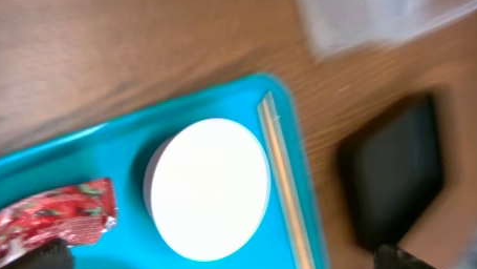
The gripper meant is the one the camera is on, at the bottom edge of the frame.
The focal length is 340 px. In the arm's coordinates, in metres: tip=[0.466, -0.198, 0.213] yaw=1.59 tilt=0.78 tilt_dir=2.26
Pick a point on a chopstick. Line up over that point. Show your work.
Chopstick: pixel (270, 125)
Where the gripper would land: (55, 177)
Error right in the image ≈ 0.229 m
Error up in the image ≈ 0.047 m
Image right, in the arm's axes = (cos(yaw), sin(yaw)) = (cos(1.59), sin(1.59)) = (-0.019, 1.000)
Image up, in the arm's axes = (-sin(yaw), cos(yaw)) = (-1.000, -0.019)
Move = error right × image right + error up × image up = 0.229 × (-0.019, 1.000) + 0.047 × (-1.000, -0.019) = (-0.051, 0.228) m
Goal = tip + move = (0.466, -0.198) + (-0.051, 0.228) = (0.415, 0.030) m
Distance to move = √((-0.051)² + 0.228²) = 0.234 m
Already lined up (within 0.02 m)? 0.234 ≥ 0.02, so no
